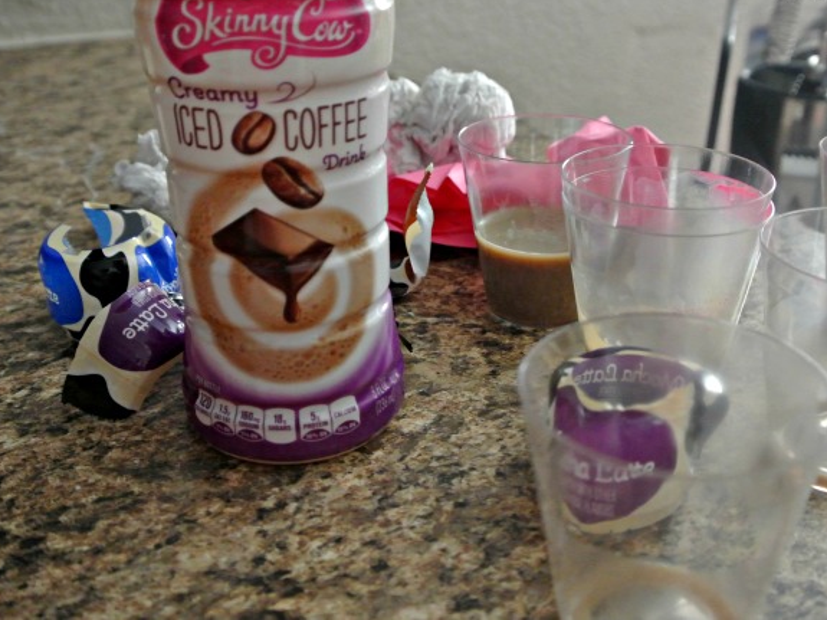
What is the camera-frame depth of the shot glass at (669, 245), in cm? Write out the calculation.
Edges: (564, 215), (773, 215)
Physical size across the view ≈ 5.3 cm
Size in the image = 773 - 564 = 209 px
Focal length ≈ 1010 px
Distance = focal length × physical size / size in the image = 1010 × 5.3 / 209 = 25.6 cm
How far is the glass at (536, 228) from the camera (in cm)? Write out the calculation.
Edges: (544, 114), (544, 328)
Physical size across the view ≈ 6.4 cm
Size in the image = 328 - 114 = 214 px
Distance = focal length × physical size / size in the image = 1010 × 6.4 / 214 = 30.2 cm
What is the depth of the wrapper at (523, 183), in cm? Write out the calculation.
Edges: (389, 229), (613, 124)
Physical size across the view ≈ 9.2 cm
Size in the image = √((613 - 389)² + (229 - 124)²) = 247 px
Distance = focal length × physical size / size in the image = 1010 × 9.2 / 247 = 37.6 cm
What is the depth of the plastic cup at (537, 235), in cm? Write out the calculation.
Edges: (544, 114), (544, 328)
Physical size across the view ≈ 6.4 cm
Size in the image = 328 - 114 = 214 px
Distance = focal length × physical size / size in the image = 1010 × 6.4 / 214 = 30.2 cm
